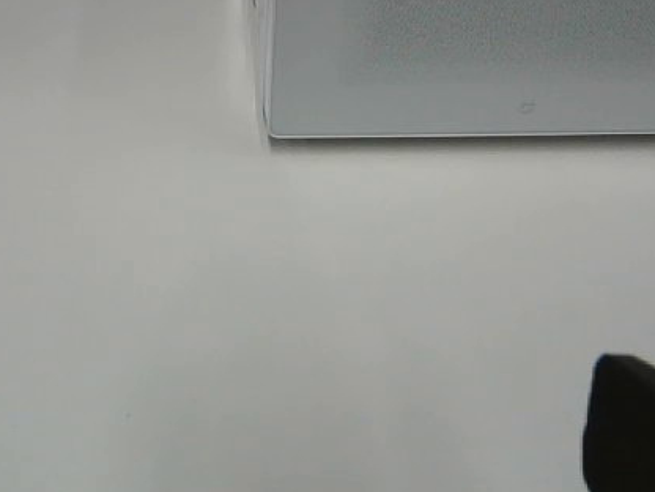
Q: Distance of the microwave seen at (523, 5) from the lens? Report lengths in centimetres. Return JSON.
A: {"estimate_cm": 45.6}
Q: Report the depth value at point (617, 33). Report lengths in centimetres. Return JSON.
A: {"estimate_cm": 47.8}
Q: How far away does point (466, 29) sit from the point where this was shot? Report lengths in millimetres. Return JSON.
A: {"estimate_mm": 464}
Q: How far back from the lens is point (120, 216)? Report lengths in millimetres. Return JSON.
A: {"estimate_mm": 482}
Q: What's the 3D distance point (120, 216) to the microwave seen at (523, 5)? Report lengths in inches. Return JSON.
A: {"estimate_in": 10.8}
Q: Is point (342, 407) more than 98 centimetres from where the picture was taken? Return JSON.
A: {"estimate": false}
